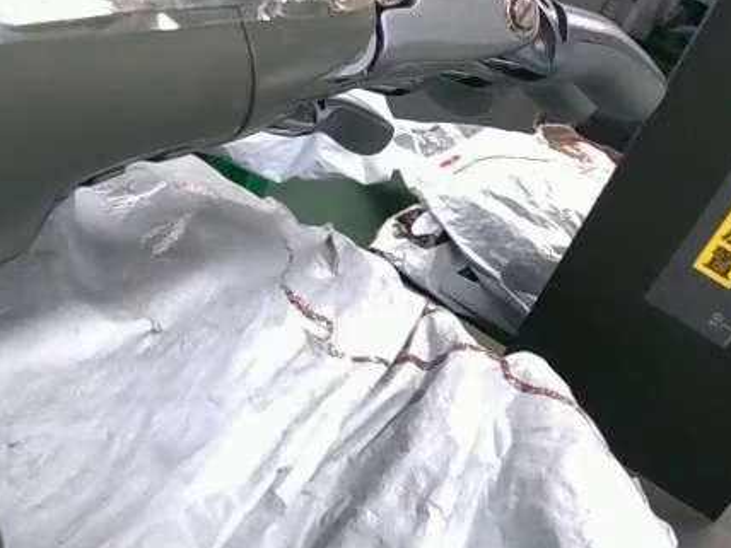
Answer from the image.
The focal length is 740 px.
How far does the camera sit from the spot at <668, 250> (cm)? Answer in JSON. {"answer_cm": 35.5}
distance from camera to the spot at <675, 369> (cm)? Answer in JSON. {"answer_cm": 37.1}
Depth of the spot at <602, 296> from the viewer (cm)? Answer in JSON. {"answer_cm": 37.8}
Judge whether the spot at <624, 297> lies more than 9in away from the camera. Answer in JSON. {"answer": true}
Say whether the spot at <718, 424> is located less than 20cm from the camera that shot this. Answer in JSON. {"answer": false}
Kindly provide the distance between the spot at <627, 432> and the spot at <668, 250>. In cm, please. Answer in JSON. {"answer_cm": 10.7}
